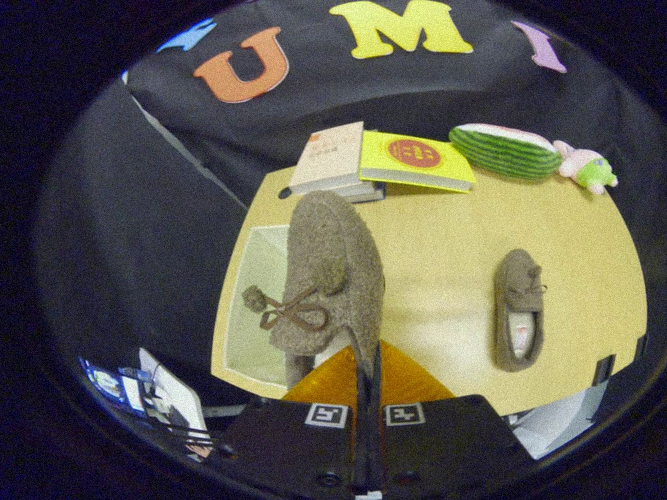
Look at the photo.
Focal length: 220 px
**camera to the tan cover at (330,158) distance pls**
About 0.49 meters.

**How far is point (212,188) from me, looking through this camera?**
About 0.86 meters.

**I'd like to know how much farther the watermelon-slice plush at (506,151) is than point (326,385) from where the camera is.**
About 0.25 meters.

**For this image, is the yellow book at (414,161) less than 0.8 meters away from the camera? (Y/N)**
Y.

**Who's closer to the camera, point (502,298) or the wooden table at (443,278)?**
Point (502,298).

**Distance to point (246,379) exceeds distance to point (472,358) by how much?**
About 0.13 meters.

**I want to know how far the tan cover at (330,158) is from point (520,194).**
About 0.47 meters.

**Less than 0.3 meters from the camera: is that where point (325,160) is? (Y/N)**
N.

